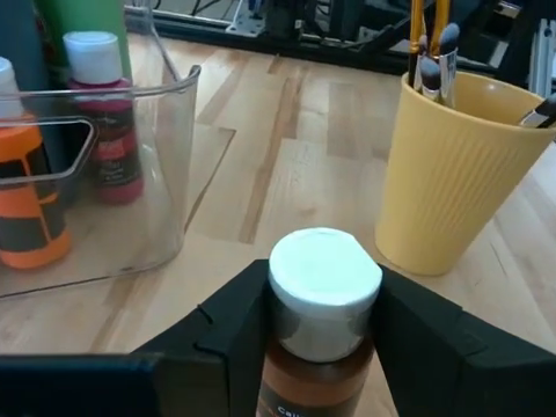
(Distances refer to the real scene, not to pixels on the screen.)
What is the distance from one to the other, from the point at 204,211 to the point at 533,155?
0.192 meters

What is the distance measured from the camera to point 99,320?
182 mm

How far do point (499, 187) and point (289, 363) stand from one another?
150 millimetres

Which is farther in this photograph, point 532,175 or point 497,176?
point 532,175

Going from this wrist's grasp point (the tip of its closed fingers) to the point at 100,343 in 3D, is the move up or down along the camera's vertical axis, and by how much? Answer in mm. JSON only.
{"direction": "down", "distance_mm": 42}

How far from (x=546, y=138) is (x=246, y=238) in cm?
16.8

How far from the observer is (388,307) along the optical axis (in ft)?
0.283

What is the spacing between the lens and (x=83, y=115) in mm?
142

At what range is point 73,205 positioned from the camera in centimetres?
16.8

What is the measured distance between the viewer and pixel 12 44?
0.589 feet

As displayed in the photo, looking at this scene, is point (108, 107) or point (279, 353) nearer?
point (279, 353)

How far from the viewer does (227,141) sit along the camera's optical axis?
0.343 m

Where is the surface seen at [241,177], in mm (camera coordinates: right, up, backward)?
(-29, 24, -297)

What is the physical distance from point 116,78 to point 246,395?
0.197m

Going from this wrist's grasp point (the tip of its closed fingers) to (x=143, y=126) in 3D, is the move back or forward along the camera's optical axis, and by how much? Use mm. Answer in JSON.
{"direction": "forward", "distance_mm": 46}

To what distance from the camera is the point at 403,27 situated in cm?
54.9

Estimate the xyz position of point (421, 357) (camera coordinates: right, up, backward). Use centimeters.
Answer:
(2.8, -2.9, -7.2)

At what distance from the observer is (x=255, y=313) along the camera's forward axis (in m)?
0.080

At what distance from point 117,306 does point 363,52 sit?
52.7 cm

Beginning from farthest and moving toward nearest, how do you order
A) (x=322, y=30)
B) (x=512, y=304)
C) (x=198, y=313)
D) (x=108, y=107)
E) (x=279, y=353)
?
(x=322, y=30) → (x=512, y=304) → (x=108, y=107) → (x=279, y=353) → (x=198, y=313)

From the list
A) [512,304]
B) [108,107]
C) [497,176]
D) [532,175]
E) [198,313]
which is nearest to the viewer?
[198,313]

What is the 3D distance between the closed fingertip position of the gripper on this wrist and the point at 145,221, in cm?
11.4

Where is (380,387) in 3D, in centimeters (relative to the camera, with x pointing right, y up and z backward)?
(4.7, -8.3, -17.1)

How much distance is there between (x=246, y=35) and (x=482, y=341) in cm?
59.4

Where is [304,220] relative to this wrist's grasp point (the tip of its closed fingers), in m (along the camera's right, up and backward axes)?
(0.007, 0.012, -0.154)

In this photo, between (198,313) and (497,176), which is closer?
(198,313)

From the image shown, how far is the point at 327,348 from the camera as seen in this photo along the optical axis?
9.1 cm
